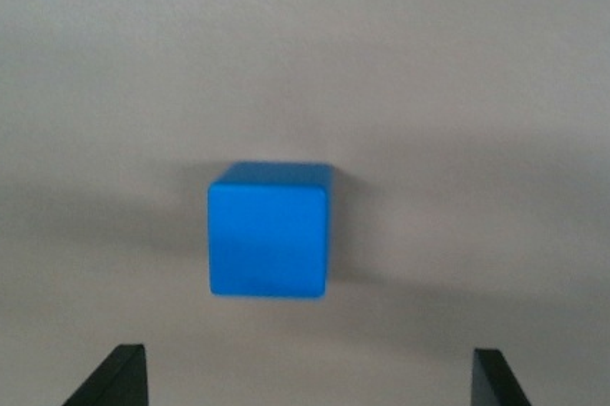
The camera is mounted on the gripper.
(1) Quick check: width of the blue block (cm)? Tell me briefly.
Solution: Probably around 5 centimeters.
